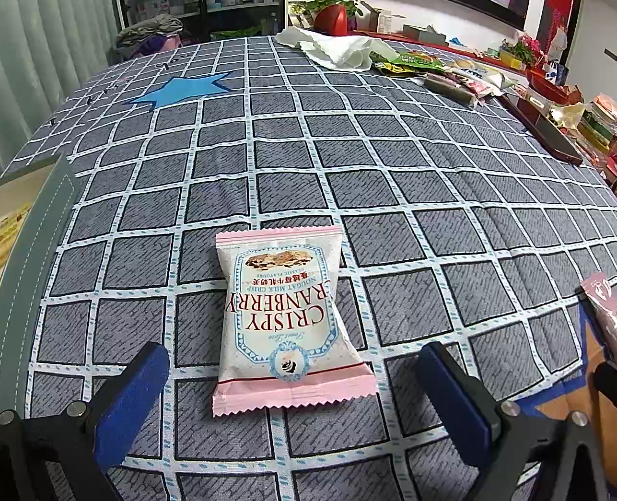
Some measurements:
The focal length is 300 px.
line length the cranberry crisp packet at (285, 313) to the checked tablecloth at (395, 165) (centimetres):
14
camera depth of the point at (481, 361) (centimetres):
11
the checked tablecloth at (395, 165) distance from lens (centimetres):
19
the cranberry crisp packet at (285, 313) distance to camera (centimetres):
10
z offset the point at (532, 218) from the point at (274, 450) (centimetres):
8
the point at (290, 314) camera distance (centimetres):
10
